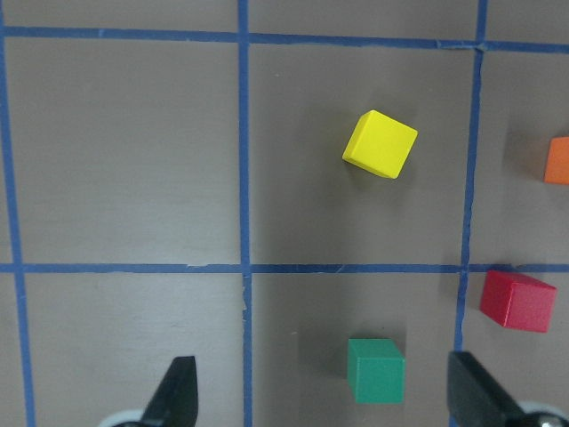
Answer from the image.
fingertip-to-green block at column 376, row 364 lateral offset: 7.6 cm to the right
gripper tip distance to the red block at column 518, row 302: 34.0 cm
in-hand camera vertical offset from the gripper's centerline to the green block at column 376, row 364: 12.2 cm down
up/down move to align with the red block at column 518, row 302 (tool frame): 5.9 cm down
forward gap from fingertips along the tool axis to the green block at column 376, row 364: 24.5 cm
